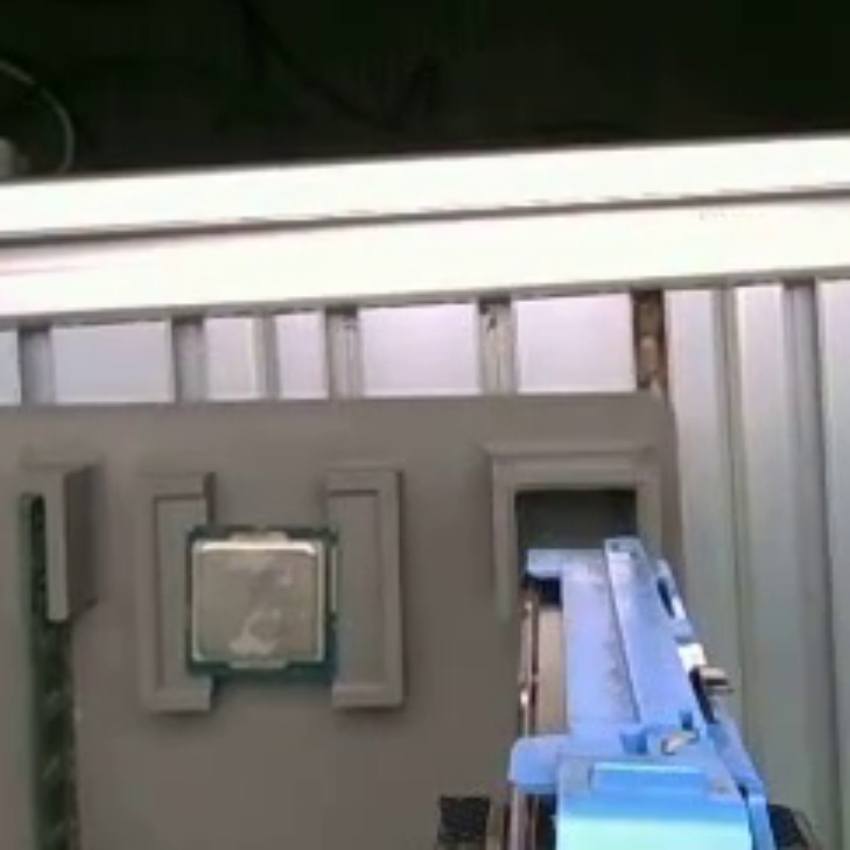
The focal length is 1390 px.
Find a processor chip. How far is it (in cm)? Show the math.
Location: (260, 599)
Endpoints: (190, 601), (330, 601)
Size in the image = 330 - 190 = 140 px
Actual size ~ 3.4 cm
Depth = focal length * actual size / size in the image = 1390 * 3.4 / 140 = 33.8 cm
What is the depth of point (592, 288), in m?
0.360
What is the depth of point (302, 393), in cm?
35.6
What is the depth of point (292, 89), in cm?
118.0
